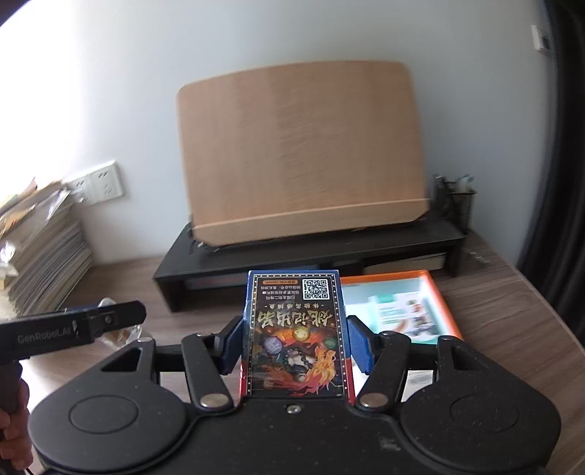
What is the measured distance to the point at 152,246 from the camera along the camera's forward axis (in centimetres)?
59.0

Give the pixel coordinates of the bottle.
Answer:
(126, 334)

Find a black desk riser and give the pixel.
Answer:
(256, 263)

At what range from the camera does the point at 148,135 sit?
0.466 metres

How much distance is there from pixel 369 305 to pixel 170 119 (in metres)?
0.495

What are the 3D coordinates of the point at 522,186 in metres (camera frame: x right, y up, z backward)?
(0.625, 0.189, -0.533)

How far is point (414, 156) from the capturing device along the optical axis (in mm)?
386

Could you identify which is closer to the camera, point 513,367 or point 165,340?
point 513,367

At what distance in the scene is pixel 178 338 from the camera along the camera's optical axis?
1.205ft

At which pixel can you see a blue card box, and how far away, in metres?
[296, 329], 0.128 metres

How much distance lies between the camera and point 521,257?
0.637 m

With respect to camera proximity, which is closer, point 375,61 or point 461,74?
point 375,61

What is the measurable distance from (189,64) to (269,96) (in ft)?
0.686

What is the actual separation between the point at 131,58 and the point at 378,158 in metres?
0.532

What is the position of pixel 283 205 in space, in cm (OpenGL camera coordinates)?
(-1.5, 7.6, -41.0)

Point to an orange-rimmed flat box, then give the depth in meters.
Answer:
(410,311), 0.310 meters

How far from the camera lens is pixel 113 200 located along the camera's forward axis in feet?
1.731

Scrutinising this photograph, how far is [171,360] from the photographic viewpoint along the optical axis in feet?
0.281

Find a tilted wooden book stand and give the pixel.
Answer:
[300, 154]

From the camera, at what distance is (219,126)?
14.81 inches

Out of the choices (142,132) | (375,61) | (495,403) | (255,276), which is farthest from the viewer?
(142,132)

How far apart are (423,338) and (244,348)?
23.2 cm
